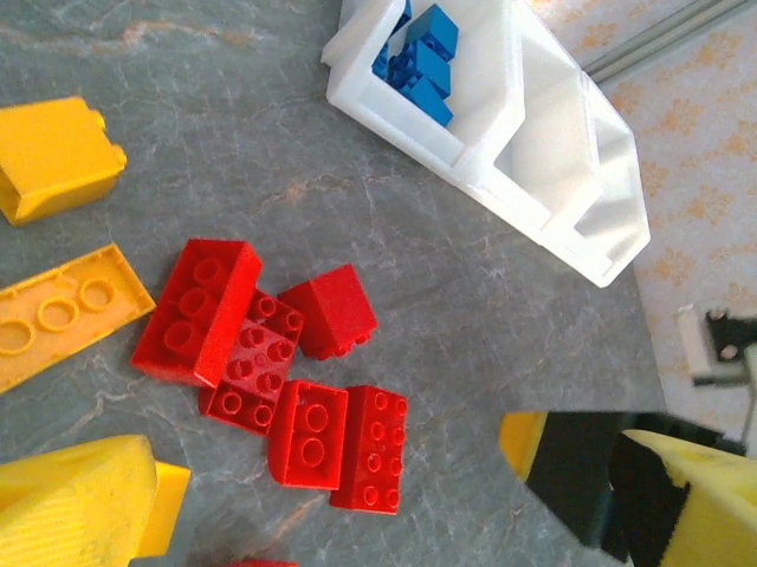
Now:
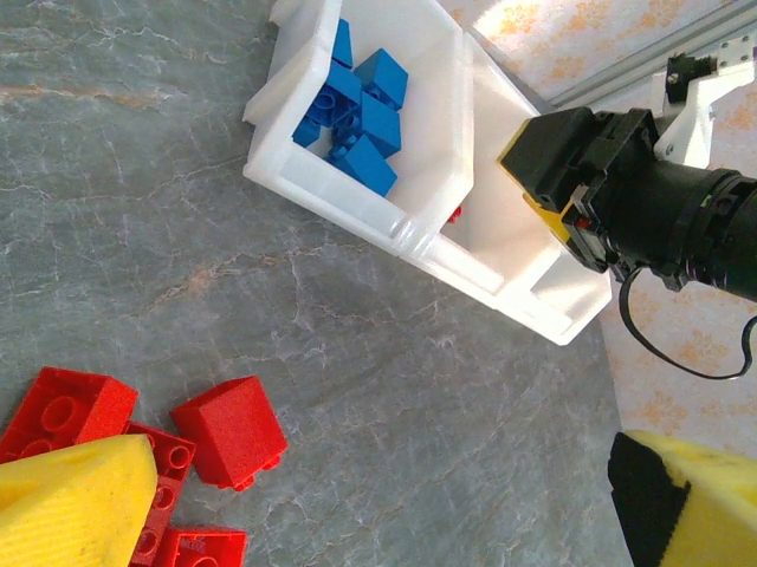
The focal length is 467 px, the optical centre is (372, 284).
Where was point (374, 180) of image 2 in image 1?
[435, 113]
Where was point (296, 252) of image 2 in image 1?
[368, 178]
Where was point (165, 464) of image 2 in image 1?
[282, 326]
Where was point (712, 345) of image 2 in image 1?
[749, 297]
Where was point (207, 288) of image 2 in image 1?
[300, 199]
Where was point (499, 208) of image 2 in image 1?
[542, 154]
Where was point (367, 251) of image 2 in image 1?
[426, 185]
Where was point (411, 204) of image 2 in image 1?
[467, 138]
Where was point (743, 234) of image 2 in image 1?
moved
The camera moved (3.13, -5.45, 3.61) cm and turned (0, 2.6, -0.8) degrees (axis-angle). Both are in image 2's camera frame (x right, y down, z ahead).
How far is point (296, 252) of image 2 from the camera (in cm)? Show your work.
Same point in image 1: (368, 178)
Lens distortion: small
With the camera's turn undone = (368, 178) rotated by (0, -2.6, 0.8) degrees = (348, 178)
Disparity in y = 178 - 252 = -74 px
Pixels from centre = 178 - 284 = -106 px
Depth = (focal length · move down - pixels from centre · move ahead) / disparity = (467 · (-5.45) - (-106) · 3.61) / (-74) = (-2545.15 - (-382.66)) / (-74) = -2162.49 / (-74) = 29.2 cm
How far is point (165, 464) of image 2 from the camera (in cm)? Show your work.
Same point in image 1: (282, 326)
Lens distortion: small
With the camera's turn undone = (282, 326) rotated by (0, -2.6, 0.8) degrees = (259, 325)
Disparity in y = 325 - 464 = -139 px
Pixels from centre = 325 - 284 = 41 px
Depth = (focal length · move down - pixels from centre · move ahead) / disparity = (467 · (-5.45) - 41 · 3.61) / (-139) = (-2545.15 - 148.01) / (-139) = -2693.16 / (-139) = 19.4 cm
